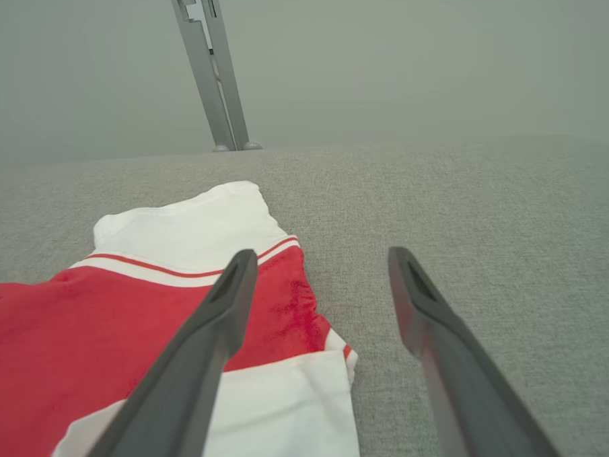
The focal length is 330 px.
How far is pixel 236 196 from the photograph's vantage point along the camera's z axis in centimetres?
27.7

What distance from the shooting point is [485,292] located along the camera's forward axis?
19.4 cm

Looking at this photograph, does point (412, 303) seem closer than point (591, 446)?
Yes

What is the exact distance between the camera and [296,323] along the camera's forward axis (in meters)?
0.17

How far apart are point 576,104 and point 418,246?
2.044 feet

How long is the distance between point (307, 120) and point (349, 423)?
611 mm

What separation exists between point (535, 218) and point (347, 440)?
0.21 meters

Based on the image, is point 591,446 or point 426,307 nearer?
point 426,307

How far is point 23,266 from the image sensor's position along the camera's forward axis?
0.814ft

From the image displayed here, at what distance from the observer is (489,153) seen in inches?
13.20

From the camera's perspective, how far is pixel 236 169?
34.5 cm

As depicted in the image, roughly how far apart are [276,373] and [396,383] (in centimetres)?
5.8

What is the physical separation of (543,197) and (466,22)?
42.5 centimetres

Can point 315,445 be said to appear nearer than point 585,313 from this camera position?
Yes

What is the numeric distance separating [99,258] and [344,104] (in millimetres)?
543

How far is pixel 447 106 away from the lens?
62.8 centimetres

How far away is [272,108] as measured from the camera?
662mm

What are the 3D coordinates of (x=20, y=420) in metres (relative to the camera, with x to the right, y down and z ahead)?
(-0.137, 0.093, 0.155)

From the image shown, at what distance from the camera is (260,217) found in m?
0.26

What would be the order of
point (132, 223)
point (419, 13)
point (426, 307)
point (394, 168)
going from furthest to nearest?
1. point (419, 13)
2. point (394, 168)
3. point (132, 223)
4. point (426, 307)

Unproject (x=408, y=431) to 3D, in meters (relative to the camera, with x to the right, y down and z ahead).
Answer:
(0.046, 0.089, 0.143)

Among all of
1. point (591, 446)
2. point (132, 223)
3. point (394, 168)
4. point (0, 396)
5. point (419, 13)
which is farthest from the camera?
point (419, 13)

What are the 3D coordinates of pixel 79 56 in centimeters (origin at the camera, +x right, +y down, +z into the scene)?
(-41.8, -32.0, 61.1)
